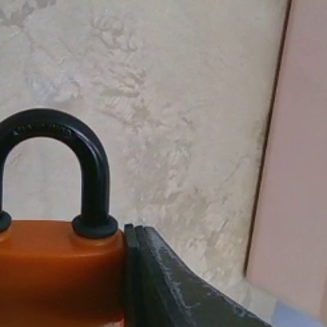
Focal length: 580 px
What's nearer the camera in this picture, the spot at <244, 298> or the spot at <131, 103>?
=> Going with the spot at <131, 103>.
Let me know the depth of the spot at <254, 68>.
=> Maybe 55.1 cm.
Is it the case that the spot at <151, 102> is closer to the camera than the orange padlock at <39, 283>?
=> No
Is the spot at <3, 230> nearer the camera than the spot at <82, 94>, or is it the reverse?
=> The spot at <3, 230> is the nearer one.
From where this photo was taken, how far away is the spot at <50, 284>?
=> 13.1 cm.
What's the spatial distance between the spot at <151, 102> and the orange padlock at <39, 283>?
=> It's about 31.0 cm.
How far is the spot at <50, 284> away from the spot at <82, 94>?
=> Roughly 24.7 cm.
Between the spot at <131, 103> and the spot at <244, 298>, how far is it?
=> The distance is about 33.3 cm.
